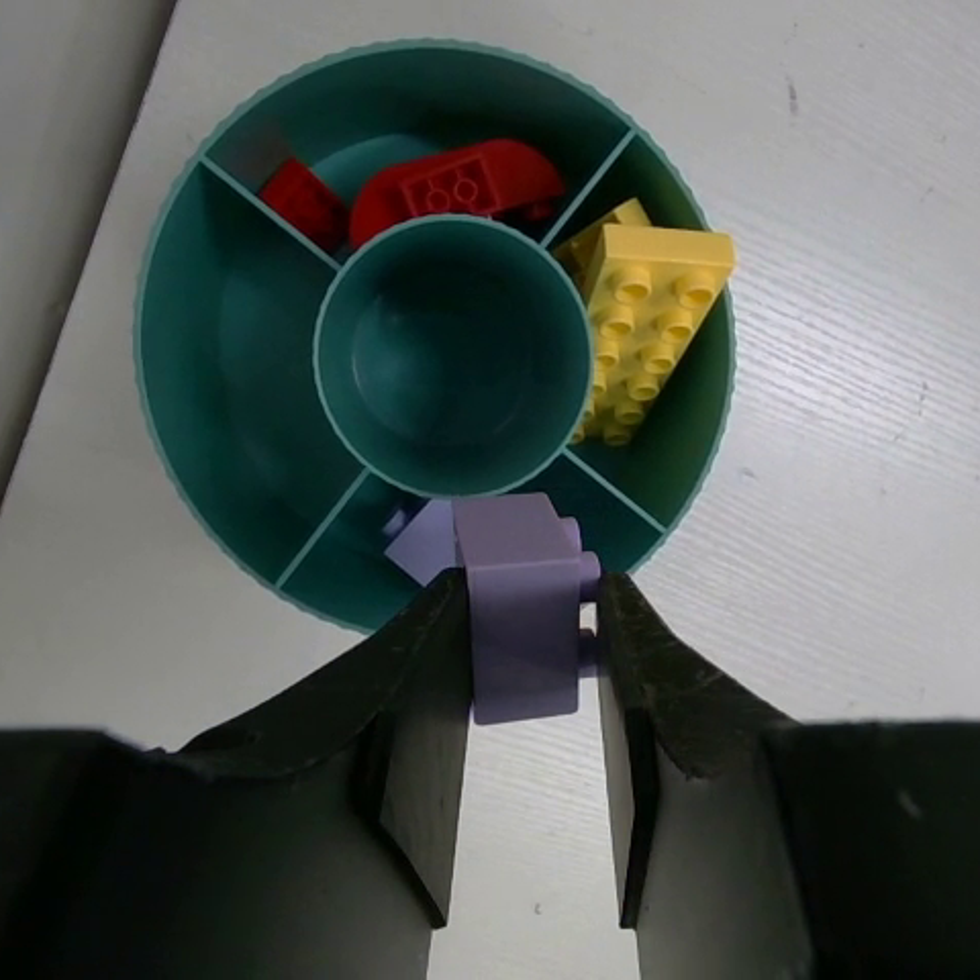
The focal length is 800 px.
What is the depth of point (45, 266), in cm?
26.4
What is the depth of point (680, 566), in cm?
32.2
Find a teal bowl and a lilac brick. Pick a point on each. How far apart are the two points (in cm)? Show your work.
Teal bowl: pixel (213, 409), depth ≈ 23.7 cm
Lilac brick: pixel (519, 540), depth ≈ 15.0 cm
Offset in the image plane ≈ 10.2 cm
Depth offset = 23.7 - 15.0 = 8.7 cm
Distance = sqrt(offset in the image plane^2 + depth offset^2) = sqrt(10.2^2 + 8.7^2) = 13.4 cm
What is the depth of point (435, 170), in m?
0.213
